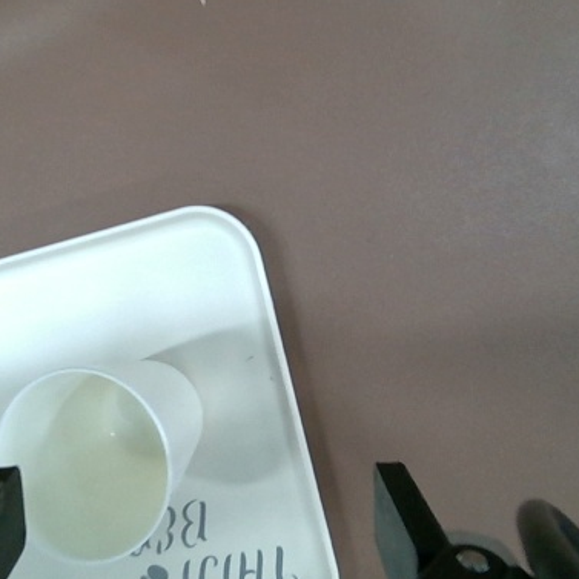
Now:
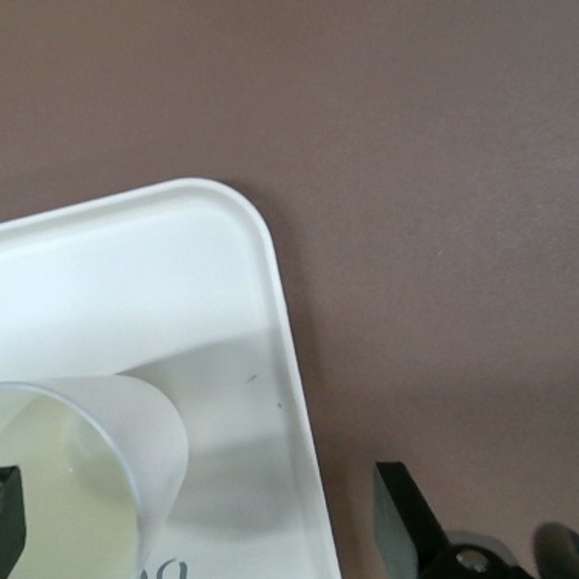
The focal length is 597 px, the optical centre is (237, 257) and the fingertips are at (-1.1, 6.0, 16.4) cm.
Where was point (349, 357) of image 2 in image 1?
[325, 338]
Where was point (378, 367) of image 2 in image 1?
[347, 346]
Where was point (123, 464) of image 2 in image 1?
[157, 427]
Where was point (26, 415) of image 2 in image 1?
[79, 392]
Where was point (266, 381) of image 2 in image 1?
[260, 360]
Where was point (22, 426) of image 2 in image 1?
[75, 401]
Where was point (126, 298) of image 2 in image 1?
[148, 300]
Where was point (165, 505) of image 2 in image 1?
[187, 459]
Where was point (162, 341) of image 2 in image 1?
[177, 333]
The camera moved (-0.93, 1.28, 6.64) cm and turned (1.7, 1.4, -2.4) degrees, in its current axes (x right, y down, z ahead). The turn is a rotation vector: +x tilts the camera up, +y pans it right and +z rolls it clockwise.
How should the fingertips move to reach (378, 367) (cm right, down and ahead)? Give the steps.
Same point in image 1: (347, 346)
Lens distortion: small
Without the rotation = (347, 346) rotated by (-1.7, -1.4, 2.4) degrees = (328, 368)
Parallax in x = 328 - 378 = -50 px
Pixels from centre = 328 - 237 = 91 px
Depth = (focal length * move right - pixels from centre * move ahead) / parallax = (597 * (-0.93) - 91 * 6.64) / (-50) = (-555.21 - 604.24) / (-50) = -1159.45 / (-50) = 23.2 cm
Right of the camera = (x - centre x) * depth / focal length = (378 - 237) * 23.2 / 597 = 5.5 cm
Down from the camera = (y - centre y) * depth / focal length = (367 - 257) * 23.2 / 597 = 4.3 cm
Offset = (right, down, depth) - fingertips = (5.5, 4.3, 23.2) - (-1.1, 6.0, 16.4) = (6.6, -1.7, 6.8) cm
Between the fingers? no
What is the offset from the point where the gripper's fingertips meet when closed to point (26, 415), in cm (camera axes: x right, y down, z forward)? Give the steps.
Same point in image 1: (79, 392)
Lens distortion: small
Without the rotation = (79, 392) rotated by (-1.7, -1.4, 2.4) degrees = (56, 405)
Parallax in x = 56 - 26 = 30 px
Pixels from centre = 56 - 237 = -181 px
Depth = (focal length * move right - pixels from centre * move ahead) / parallax = (597 * (-0.93) - (-181) * 6.64) / 30 = (-555.21 - (-1201.84)) / 30 = 646.63 / 30 = 21.6 cm
Right of the camera = (x - centre x) * depth / focal length = (26 - 237) * 21.6 / 597 = -7.6 cm
Down from the camera = (y - centre y) * depth / focal length = (415 - 257) * 21.6 / 597 = 5.7 cm
Offset = (right, down, depth) - fingertips = (-7.6, 5.7, 21.6) - (-1.1, 6.0, 16.4) = (-6.5, -0.3, 5.2) cm
Between the fingers? no
